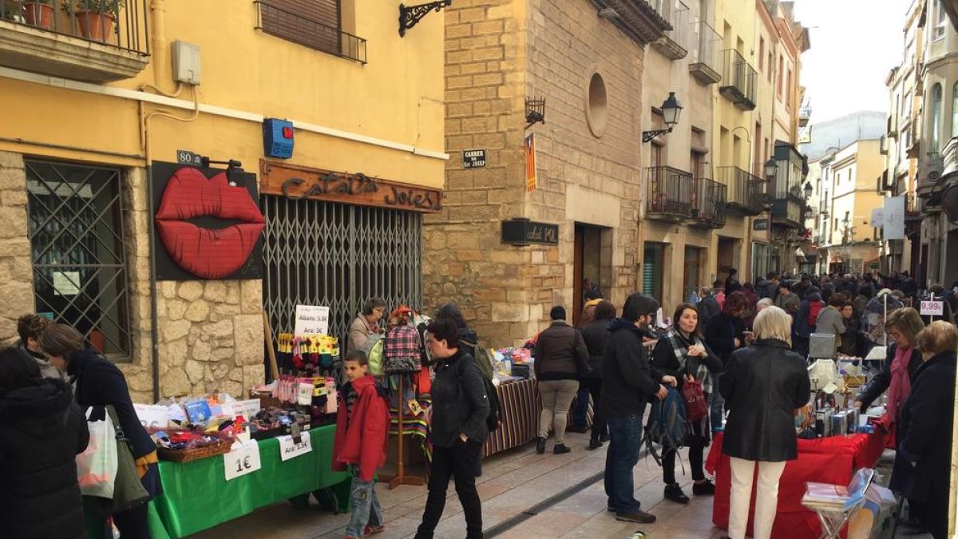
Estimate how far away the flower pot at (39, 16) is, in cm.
446.9
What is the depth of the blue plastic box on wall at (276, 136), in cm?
650.8
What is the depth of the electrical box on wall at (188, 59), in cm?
566.8
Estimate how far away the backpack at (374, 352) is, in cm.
585.9
